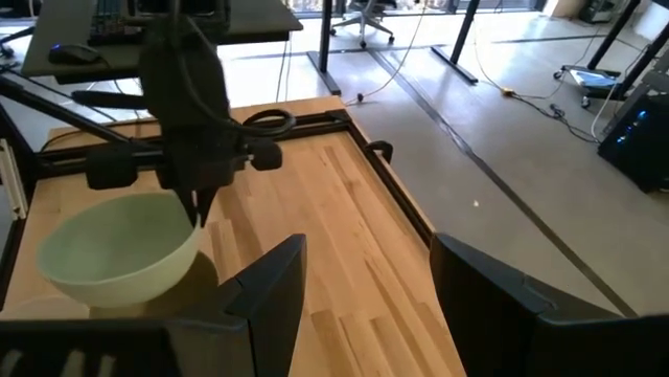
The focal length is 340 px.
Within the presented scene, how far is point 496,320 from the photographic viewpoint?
0.07m

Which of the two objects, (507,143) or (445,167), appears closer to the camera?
(445,167)

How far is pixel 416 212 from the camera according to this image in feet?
2.48

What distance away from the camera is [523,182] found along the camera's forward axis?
2.24 meters

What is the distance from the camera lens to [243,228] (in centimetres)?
69.1

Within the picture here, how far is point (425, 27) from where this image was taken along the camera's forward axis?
4.05m

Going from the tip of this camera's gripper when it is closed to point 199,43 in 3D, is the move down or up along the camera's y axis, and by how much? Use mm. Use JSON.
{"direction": "up", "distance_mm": 125}

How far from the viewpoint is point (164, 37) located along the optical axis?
23.5 cm

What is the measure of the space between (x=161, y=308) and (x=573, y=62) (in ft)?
15.30

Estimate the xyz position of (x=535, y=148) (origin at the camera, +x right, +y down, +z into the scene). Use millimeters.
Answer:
(1476, -319, 2549)

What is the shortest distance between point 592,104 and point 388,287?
3.48 m

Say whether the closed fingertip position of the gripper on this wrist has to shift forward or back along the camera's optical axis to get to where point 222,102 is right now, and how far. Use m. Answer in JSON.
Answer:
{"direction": "forward", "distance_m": 0.162}

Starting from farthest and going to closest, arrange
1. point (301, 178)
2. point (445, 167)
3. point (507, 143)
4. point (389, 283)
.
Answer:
point (507, 143)
point (445, 167)
point (301, 178)
point (389, 283)

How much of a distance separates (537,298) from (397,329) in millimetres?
560

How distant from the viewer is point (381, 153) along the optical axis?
2.918 feet

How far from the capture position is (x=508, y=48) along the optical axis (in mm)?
3867

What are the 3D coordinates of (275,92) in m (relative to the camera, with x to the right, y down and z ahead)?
(-0.523, -0.789, 2.742)

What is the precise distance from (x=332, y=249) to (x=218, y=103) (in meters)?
0.46

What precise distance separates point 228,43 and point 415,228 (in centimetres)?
82.4

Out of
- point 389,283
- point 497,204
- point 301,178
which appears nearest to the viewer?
point 389,283

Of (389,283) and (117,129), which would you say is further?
(117,129)

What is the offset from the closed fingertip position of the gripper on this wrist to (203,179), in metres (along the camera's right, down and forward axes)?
(-0.141, -0.029, 0.214)

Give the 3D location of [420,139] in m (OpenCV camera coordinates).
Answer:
(0.585, -0.367, 2.467)

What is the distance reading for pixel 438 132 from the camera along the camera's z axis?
255.7 centimetres

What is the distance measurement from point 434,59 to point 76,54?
3238 millimetres

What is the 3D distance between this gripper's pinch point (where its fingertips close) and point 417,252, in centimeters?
61.4
